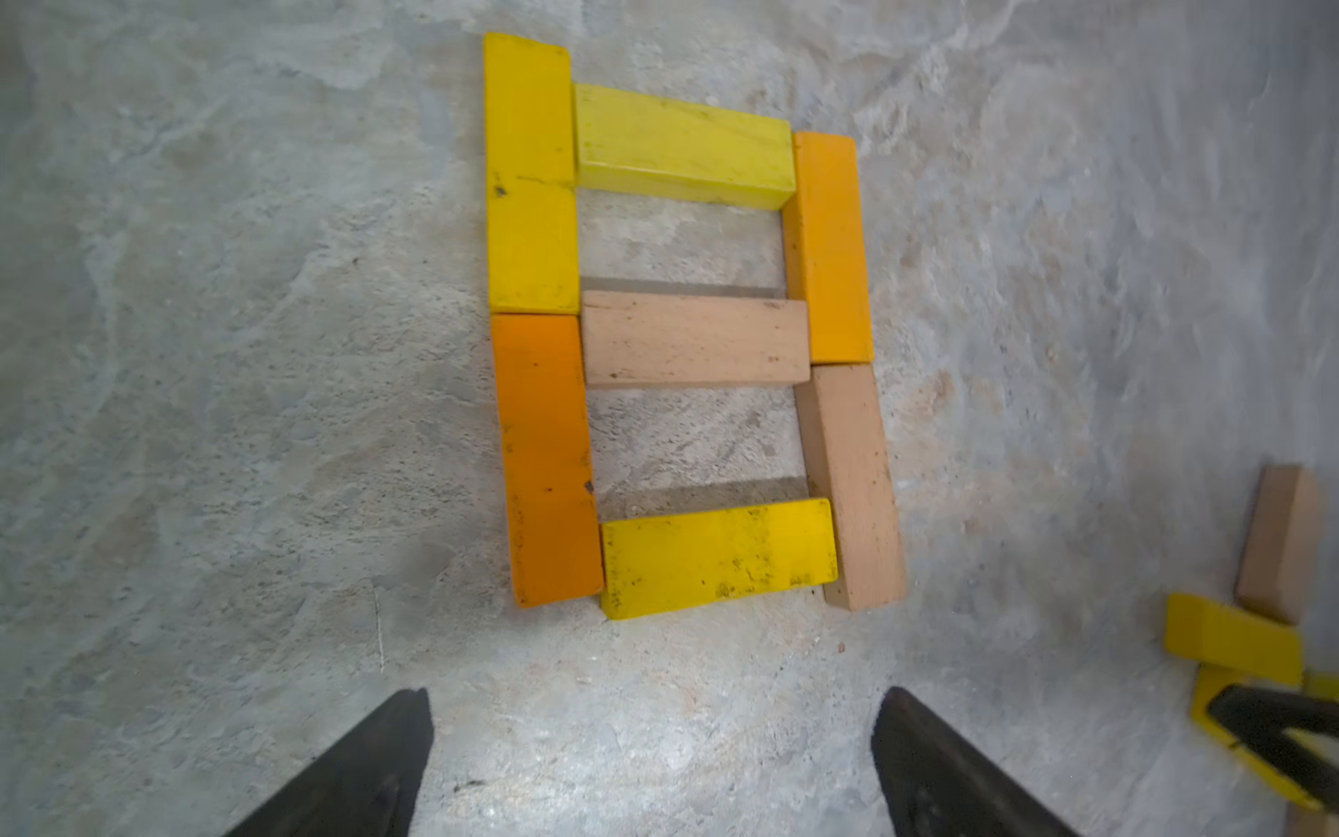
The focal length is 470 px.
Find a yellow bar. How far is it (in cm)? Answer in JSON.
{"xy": [527, 71], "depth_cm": 16.0}
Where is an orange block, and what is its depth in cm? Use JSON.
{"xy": [537, 341], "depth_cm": 15.3}
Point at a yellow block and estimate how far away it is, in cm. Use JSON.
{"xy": [681, 562], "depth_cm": 15.8}
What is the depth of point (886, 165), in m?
0.22
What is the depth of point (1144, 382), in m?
0.26
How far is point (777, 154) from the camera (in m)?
0.19
